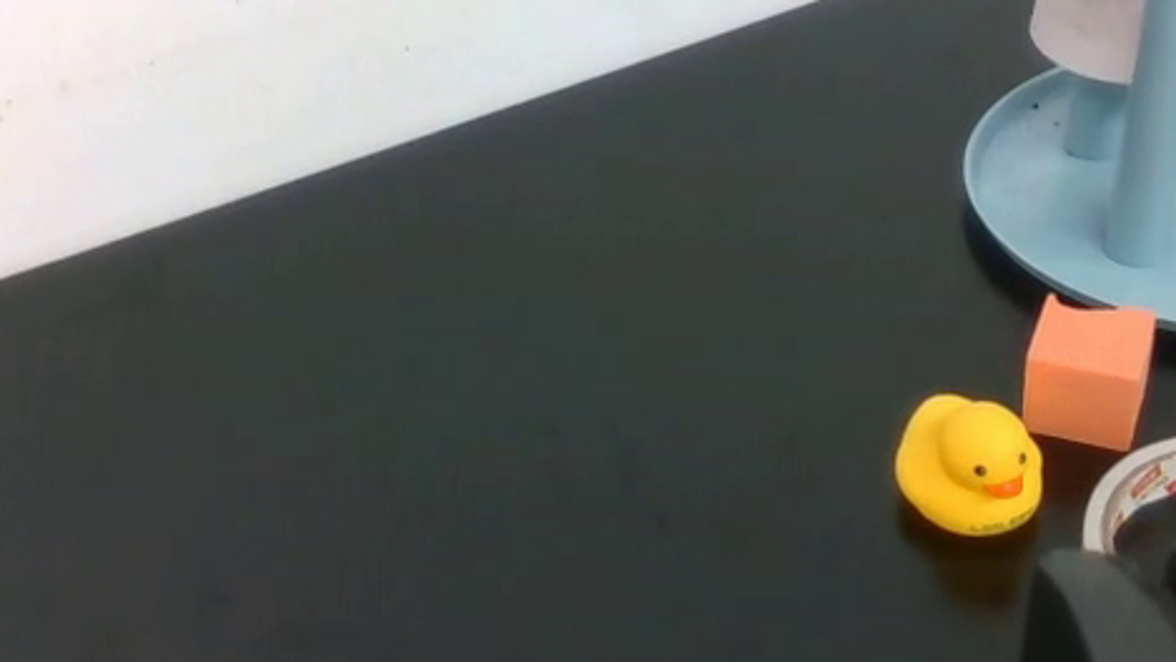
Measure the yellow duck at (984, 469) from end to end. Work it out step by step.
True size ≈ 4.7 cm
Edges: (897, 448), (1041, 484)
Size in the image = sqrt((1041 - 897)^2 + (484 - 448)^2) = 148 px
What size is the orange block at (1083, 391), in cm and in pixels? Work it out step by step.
True size ≈ 4.8 cm
Edges: (1075, 440), (1097, 309)
Size in the image = sqrt((1097 - 1075)^2 + (440 - 309)^2) = 133 px
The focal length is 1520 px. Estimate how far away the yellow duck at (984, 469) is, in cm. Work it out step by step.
Distance = focal length * true size / size in the image = 1520 * 4.7 / 148 = 48.3 cm
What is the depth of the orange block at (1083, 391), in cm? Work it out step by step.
Distance = focal length * true size / size in the image = 1520 * 4.8 / 133 = 54.9 cm
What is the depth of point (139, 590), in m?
0.53
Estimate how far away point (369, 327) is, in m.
0.62
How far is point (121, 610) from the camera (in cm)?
52.2
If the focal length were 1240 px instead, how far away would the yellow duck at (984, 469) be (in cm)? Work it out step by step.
Distance = focal length * true size / size in the image = 1240 * 4.7 / 148 = 39.4 cm
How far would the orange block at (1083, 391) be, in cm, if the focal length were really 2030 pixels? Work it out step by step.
Distance = focal length * true size / size in the image = 2030 * 4.8 / 133 = 73.3 cm
